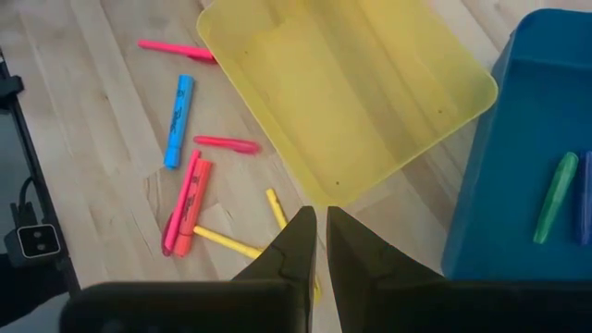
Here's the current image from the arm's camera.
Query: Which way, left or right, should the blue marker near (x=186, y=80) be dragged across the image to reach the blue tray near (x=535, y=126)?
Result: right
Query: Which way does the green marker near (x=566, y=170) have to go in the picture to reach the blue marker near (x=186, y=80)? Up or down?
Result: up
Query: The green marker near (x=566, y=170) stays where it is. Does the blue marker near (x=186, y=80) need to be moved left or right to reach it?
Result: right
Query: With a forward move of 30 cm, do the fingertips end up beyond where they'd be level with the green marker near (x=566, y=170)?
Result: yes
